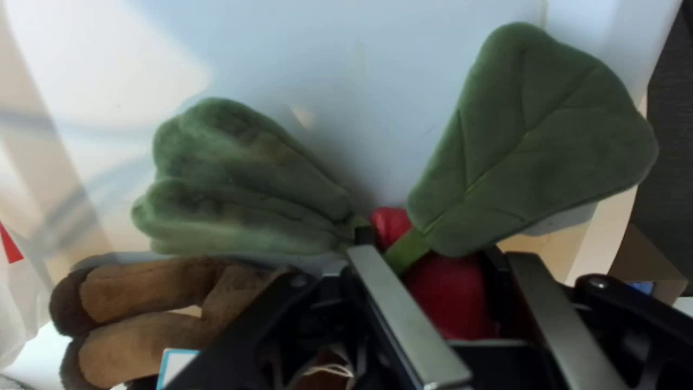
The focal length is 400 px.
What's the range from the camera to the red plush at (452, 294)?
12.9 centimeters

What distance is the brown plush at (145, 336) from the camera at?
16.7 centimeters

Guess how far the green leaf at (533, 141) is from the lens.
12.3 centimeters

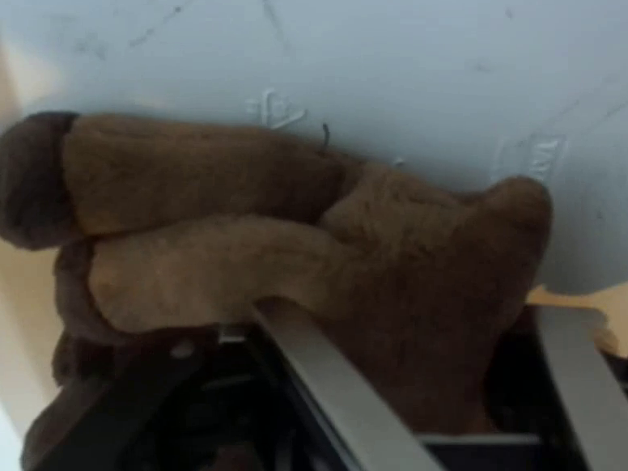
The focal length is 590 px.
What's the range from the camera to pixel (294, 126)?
14.3 centimeters

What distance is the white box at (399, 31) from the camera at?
12.7 centimeters

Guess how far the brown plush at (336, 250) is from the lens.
12.5 centimeters

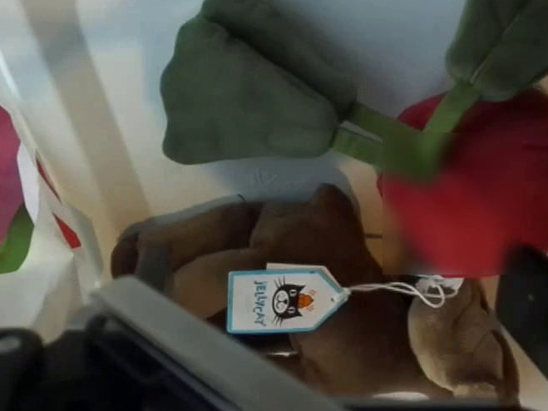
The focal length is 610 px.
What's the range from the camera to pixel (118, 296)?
11.6 centimeters

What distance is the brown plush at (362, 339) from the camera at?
28.9 centimeters

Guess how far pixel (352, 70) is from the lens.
27.4 centimeters

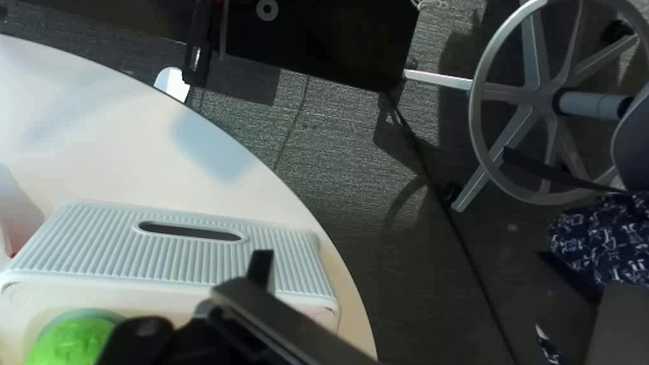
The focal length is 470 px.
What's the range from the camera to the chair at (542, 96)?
117.4 centimeters

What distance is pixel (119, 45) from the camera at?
108.7 centimeters

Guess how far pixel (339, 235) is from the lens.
131.9 centimeters

